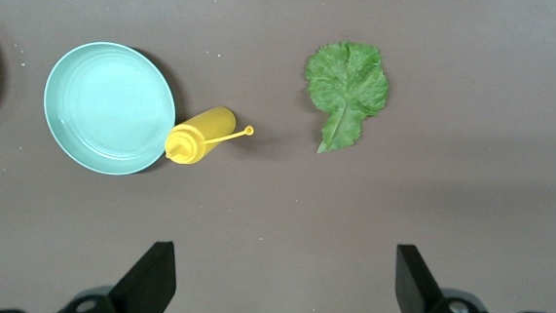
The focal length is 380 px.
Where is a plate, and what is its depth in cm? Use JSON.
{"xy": [109, 106], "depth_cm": 57.2}
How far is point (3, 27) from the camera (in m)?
0.56
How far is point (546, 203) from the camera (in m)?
0.57
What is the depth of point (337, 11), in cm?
53.4
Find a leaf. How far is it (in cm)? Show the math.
Location: (347, 87)
Edges: (340, 43), (356, 140)
Size in pixels = √((356 - 340)² + (140 - 43)²) = 98 px
Actual size ≈ 14.2 cm
Depth = focal length · actual size / size in pixels = 380 · 14.2 / 98 = 55.1 cm
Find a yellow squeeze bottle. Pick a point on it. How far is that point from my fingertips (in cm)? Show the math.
Where the fingertips would meet: at (289, 253), depth ≈ 16.4 cm
Yellow squeeze bottle: at (193, 137), depth ≈ 42.6 cm
Ahead = object depth - fingertip depth = 42.6 - 16.4 = 26.2 cm
Right of the fingertips ≈ -12.6 cm
Down from the fingertips ≈ -3.5 cm
Distance = √(ahead² + right² + down²) = √(26.2² + (-12.6)² + (-3.5)²) = 29.3 cm
